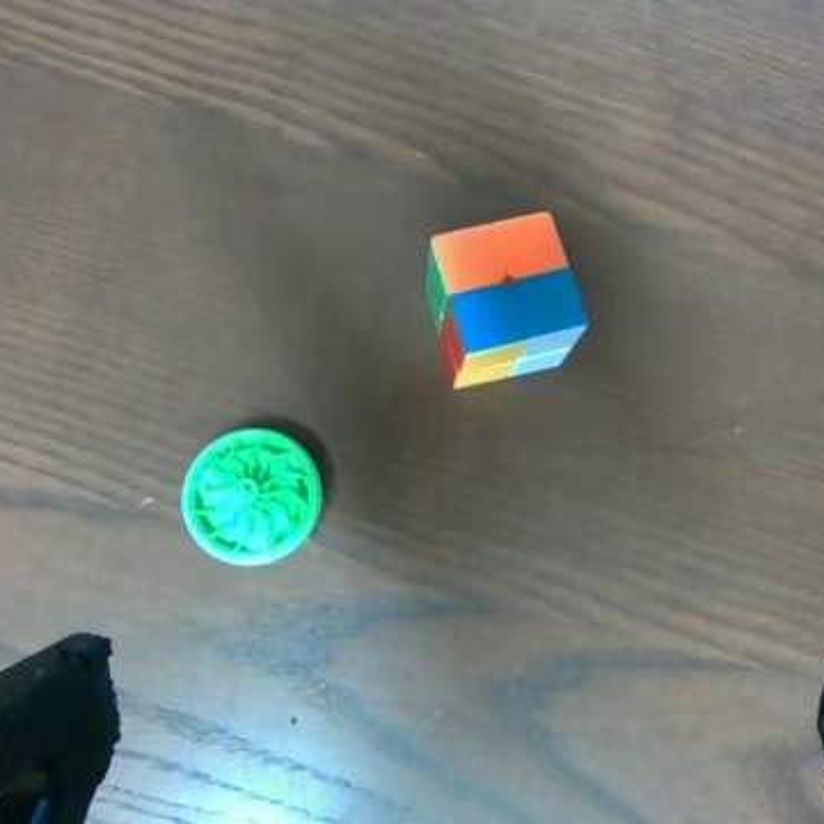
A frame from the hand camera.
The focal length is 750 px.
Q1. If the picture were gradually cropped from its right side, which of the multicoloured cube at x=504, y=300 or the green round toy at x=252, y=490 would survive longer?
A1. the green round toy

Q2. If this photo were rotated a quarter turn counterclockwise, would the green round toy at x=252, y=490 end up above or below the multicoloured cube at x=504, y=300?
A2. below

